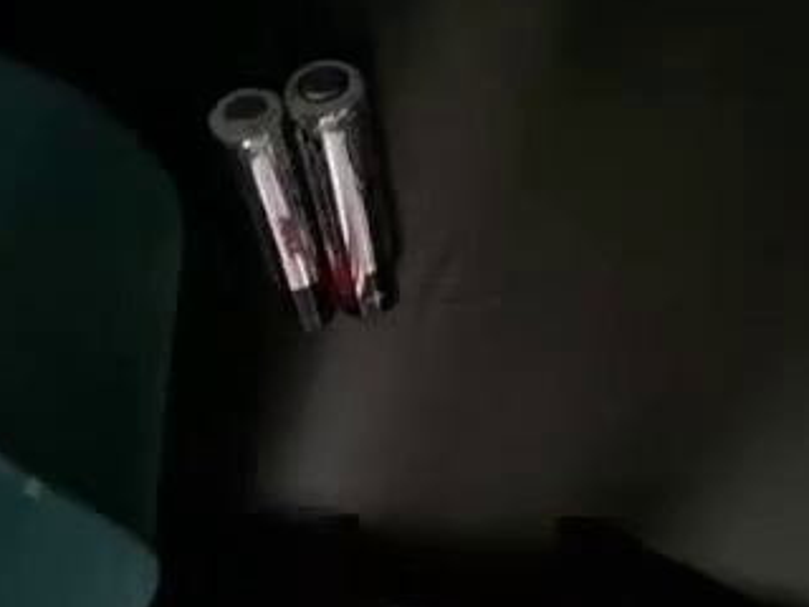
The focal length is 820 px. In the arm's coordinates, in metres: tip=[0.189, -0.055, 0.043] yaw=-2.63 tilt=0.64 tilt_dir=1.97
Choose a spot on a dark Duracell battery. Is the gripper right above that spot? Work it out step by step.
Dark Duracell battery: at (246, 115)
Where the gripper would land: (472, 270)
Offset right in the image ~ -0.032 m
Offset up in the image ~ 0.033 m
Image right, in the arm's axes = (cos(yaw), sin(yaw)) = (cos(-2.63), sin(-2.63)) = (-0.872, -0.490)
Image up, in the arm's axes = (-sin(yaw), cos(yaw)) = (0.490, -0.872)
Move = offset right * image right + offset up * image up = -0.032 * (-0.872, -0.490) + 0.033 * (0.490, -0.872) = (0.044, -0.013) m
New position = tip + move = (0.189, -0.055) + (0.044, -0.013) = (0.233, -0.068) m
Length of the move = sqrt(0.044**2 + (-0.013)**2) = 0.046 m
Lined up (within 0.02 m)? 0.046 >= 0.02, so no
